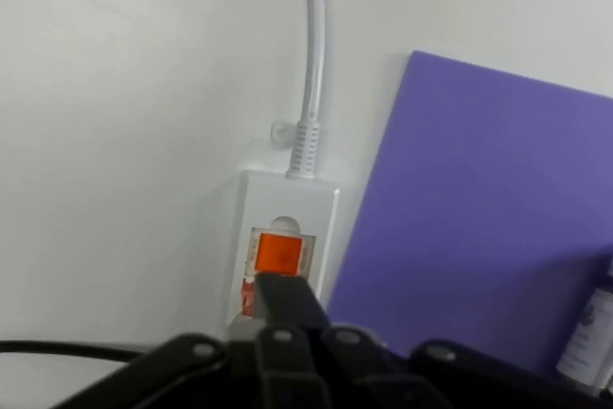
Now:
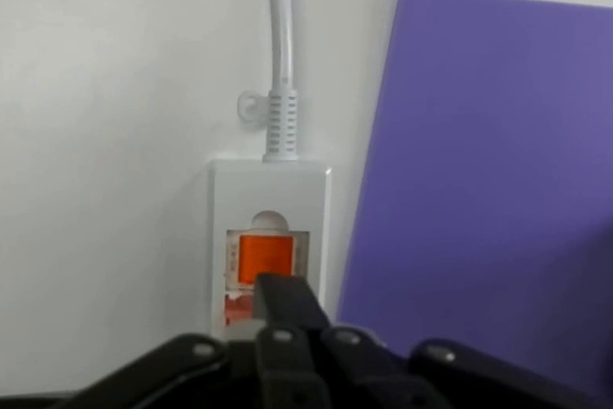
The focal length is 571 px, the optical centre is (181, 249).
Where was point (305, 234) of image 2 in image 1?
[312, 238]
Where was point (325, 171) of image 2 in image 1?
[334, 191]
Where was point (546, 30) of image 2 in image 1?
[522, 100]
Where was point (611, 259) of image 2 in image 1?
[551, 288]
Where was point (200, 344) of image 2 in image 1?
on the gripper
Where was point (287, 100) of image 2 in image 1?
[311, 130]
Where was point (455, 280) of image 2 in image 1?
[426, 289]
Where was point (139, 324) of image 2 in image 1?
[166, 295]
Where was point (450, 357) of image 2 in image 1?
on the gripper
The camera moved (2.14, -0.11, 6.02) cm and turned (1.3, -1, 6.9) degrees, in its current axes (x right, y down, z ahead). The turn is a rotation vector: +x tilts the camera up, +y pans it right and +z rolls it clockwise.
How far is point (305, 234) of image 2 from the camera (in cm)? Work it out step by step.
In image 1: (312, 238)
Lens distortion: small
Corrected for the turn = (312, 238) rotated by (-1.3, 1, -6.9) degrees = (321, 235)
Parallax in x = 321 - 305 = 16 px
Pixels from centre = 321 - 181 = 140 px
Depth = (focal length * move right - pixels from centre * move ahead) / parallax = (571 * 2.14 - 140 * 6.02) / 16 = (1221.94 - 842.8) / 16 = 379.14 / 16 = 23.7 cm
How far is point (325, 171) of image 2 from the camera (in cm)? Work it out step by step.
In image 1: (334, 191)
Lens distortion: small
Corrected for the turn = (334, 191) rotated by (-1.3, 1, -6.9) degrees = (337, 185)
Parallax in y = 185 - 171 = 14 px
Pixels from centre = 185 - 249 = -64 px
Depth = (focal length * move down - pixels from centre * move ahead) / parallax = (571 * (-0.11) - (-64) * 6.02) / 14 = (-62.81 - (-385.28)) / 14 = 322.47 / 14 = 23.0 cm
